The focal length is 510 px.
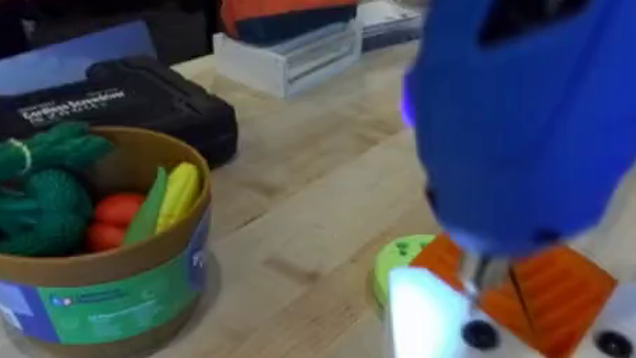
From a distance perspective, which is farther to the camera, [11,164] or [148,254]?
[11,164]

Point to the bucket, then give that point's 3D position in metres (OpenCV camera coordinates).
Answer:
(83, 270), at (-0.117, 0.046, 0.266)

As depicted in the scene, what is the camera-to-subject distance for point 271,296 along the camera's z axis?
1.233ft

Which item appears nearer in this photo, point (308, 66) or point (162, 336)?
point (162, 336)

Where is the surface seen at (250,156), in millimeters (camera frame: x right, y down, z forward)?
(-68, -22, 534)

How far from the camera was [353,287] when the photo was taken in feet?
1.269

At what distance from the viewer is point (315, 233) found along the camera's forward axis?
0.438 metres

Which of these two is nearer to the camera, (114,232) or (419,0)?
(114,232)

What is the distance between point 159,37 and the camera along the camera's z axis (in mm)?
3134

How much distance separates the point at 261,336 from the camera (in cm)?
34.5

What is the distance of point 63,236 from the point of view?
1.044 feet

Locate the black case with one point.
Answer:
(90, 94)

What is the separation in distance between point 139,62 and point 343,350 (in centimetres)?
38.3

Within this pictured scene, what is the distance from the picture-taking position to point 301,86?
66.9 cm

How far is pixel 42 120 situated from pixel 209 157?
0.136 metres

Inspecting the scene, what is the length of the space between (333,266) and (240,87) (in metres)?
0.340

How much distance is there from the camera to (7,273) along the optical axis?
26.7cm

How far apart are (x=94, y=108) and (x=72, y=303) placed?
23.8 cm

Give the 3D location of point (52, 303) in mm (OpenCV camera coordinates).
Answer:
(-138, 66, 279)
